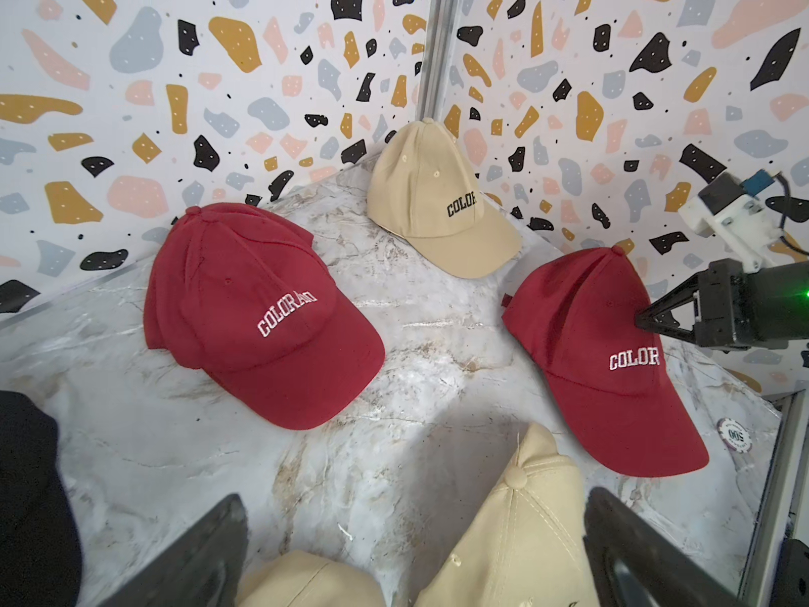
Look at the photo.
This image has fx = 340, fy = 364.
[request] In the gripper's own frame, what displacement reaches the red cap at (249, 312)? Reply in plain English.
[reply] The hand-frame displacement from the fingertips to the red cap at (249, 312) is 16 centimetres left, 6 centimetres down and 24 centimetres forward.
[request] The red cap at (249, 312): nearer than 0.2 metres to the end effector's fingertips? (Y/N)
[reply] N.
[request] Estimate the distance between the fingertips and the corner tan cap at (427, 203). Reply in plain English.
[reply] The distance separating the corner tan cap at (427, 203) from the fingertips is 45 centimetres.
